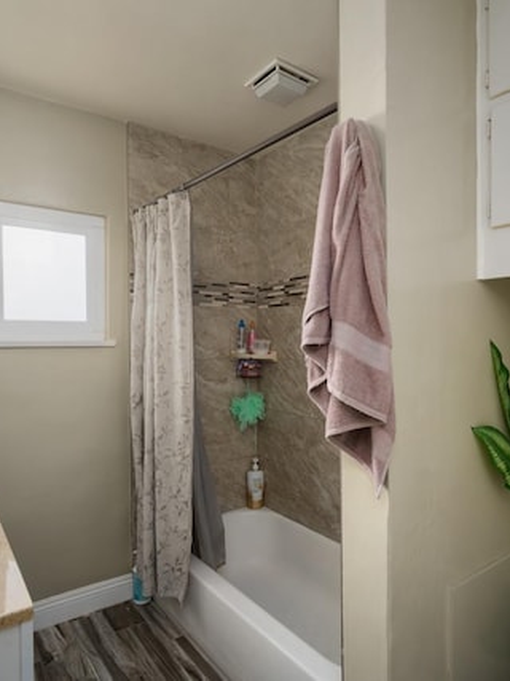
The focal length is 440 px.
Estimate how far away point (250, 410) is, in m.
2.525
